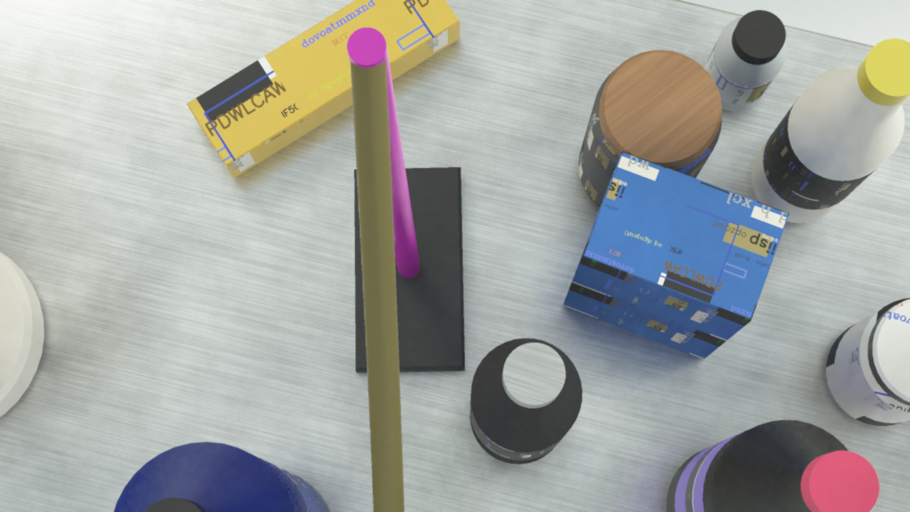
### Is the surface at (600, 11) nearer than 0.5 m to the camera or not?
no

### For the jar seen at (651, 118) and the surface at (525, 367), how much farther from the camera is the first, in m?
0.119 m

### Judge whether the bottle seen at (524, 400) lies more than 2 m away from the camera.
no

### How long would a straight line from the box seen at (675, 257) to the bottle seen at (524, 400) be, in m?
0.133 m

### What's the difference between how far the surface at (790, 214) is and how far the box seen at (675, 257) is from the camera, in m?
0.155 m

